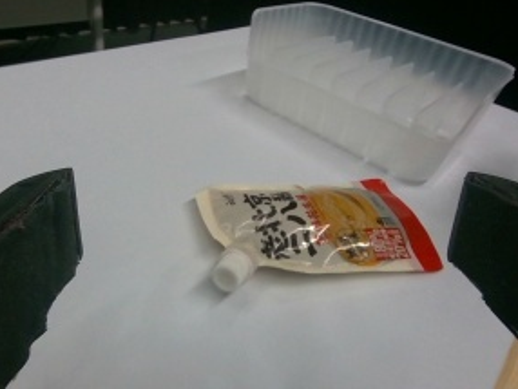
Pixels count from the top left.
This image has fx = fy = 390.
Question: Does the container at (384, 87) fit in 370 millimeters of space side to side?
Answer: yes

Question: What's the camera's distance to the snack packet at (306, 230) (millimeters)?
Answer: approximately 260 millimeters

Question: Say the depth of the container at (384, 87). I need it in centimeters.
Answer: approximately 37.1 centimeters

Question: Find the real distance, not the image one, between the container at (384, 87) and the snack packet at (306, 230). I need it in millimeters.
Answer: approximately 189 millimeters

